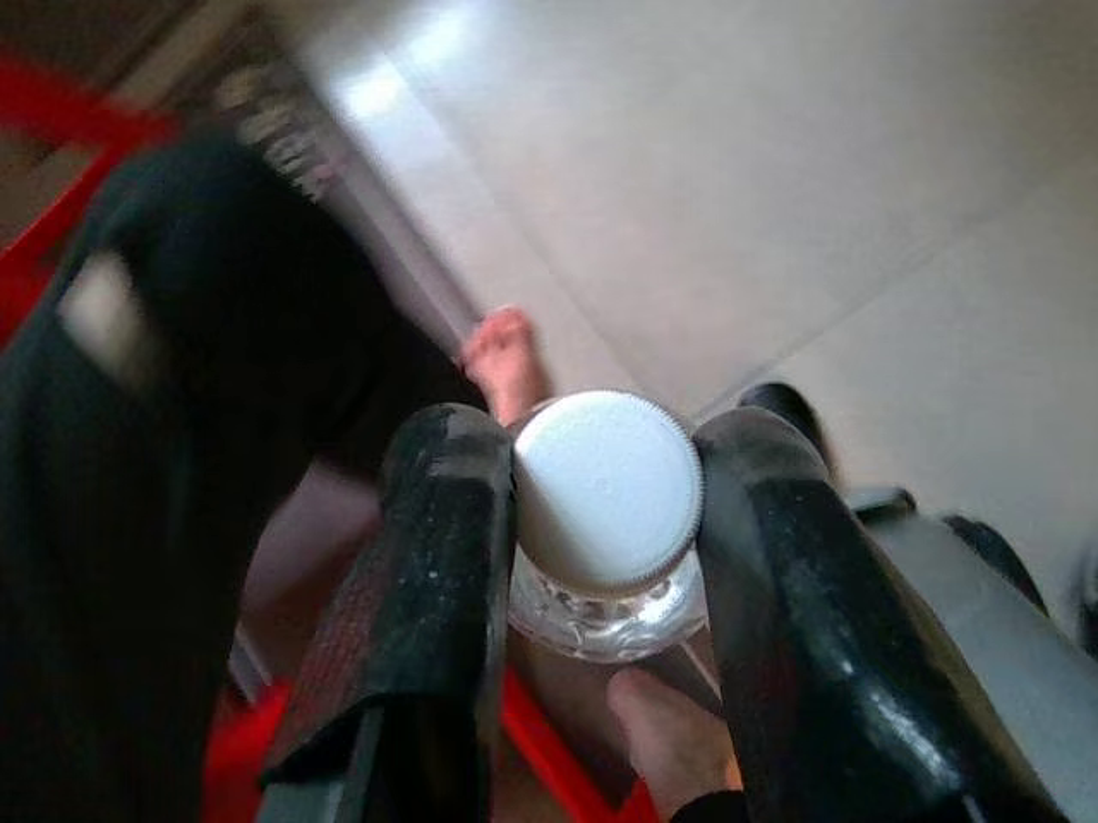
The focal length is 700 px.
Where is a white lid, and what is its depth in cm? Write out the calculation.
Position in the image: (608, 470)
Endpoints: (605, 391), (613, 593)
Span in pixels = √((613 - 605)² + (593 - 391)²) = 202 px
Actual span ≈ 2.8 cm
Depth = focal length · actual span / span in pixels = 700 · 2.8 / 202 = 9.7 cm
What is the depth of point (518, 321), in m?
0.663
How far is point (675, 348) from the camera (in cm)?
65.4
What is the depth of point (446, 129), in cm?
70.6
